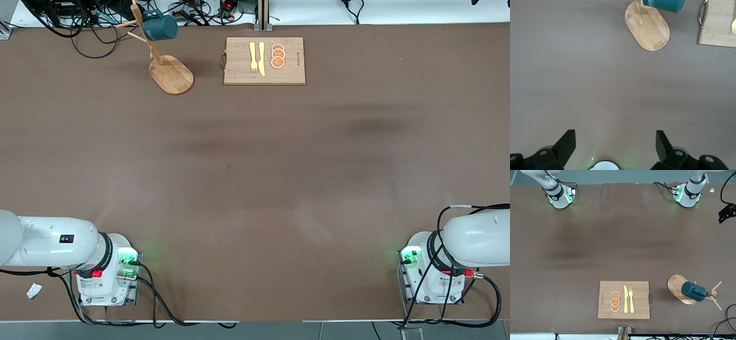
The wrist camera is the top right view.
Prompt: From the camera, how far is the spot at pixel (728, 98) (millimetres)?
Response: 620 millimetres.

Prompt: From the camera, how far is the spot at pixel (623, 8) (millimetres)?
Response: 560 millimetres.

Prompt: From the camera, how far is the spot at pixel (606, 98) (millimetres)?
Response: 638 millimetres.

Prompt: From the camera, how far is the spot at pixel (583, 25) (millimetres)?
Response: 578 millimetres.

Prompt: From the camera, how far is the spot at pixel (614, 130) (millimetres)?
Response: 668 millimetres.

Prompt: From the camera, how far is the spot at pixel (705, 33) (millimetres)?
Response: 553 millimetres.

